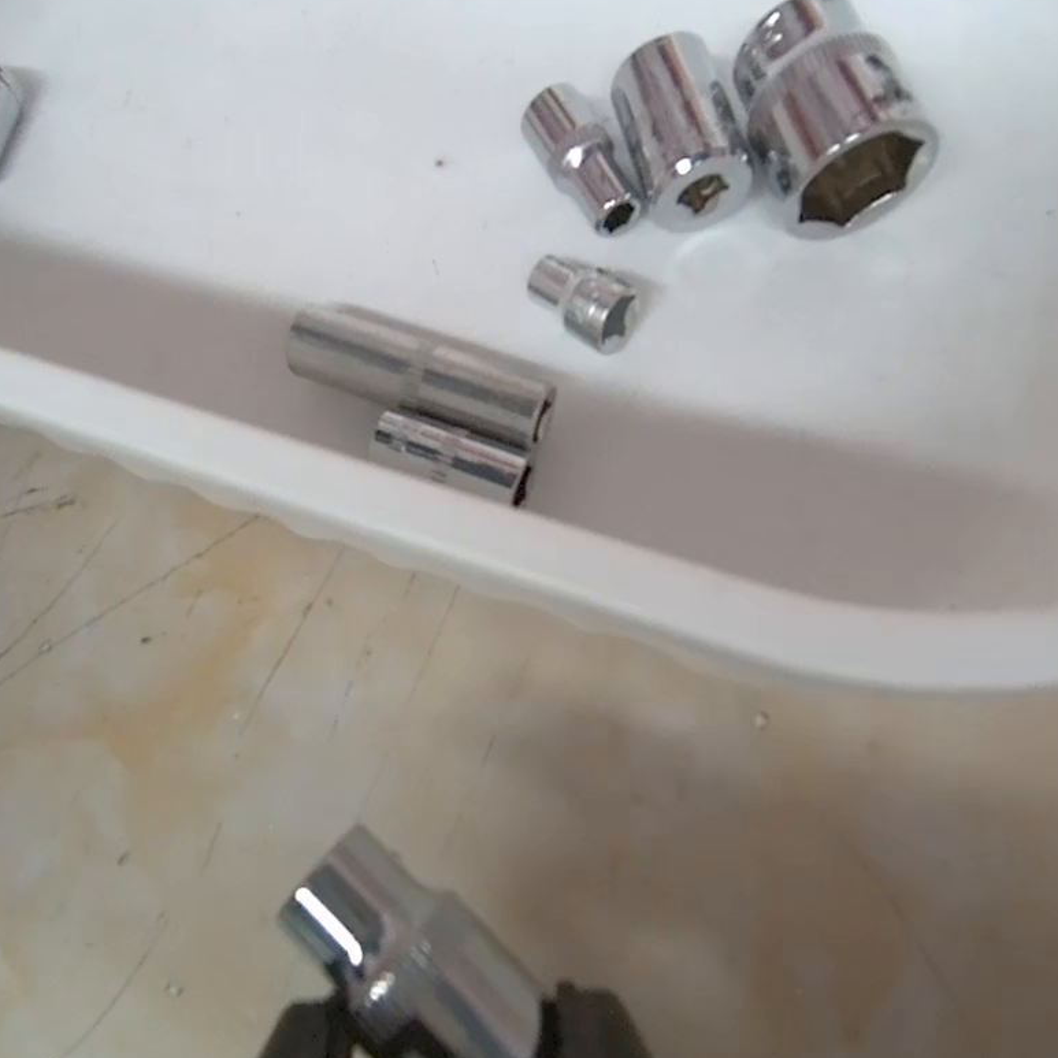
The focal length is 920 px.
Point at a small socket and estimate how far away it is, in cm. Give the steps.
Location: (591, 294)
Endpoints: (532, 273), (634, 325)
Size in the image = √((634 - 532)² + (325 - 273)²) = 114 px
True size ≈ 2.0 cm
Depth = focal length × true size / size in the image = 920 × 2.0 / 114 = 16.1 cm
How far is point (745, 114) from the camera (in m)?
0.164
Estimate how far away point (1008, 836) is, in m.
0.128
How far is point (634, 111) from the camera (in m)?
0.161
